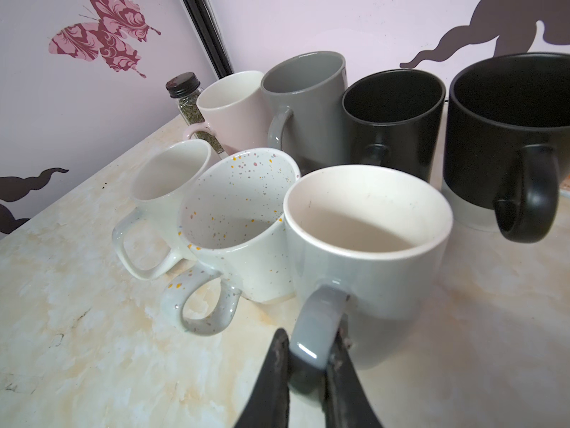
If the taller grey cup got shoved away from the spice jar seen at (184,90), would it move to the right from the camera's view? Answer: yes
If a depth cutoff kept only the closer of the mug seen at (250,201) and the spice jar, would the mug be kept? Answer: yes
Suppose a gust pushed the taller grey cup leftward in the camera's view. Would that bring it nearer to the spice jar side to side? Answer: yes
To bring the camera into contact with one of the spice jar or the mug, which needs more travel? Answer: the spice jar
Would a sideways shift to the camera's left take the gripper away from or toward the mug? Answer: toward
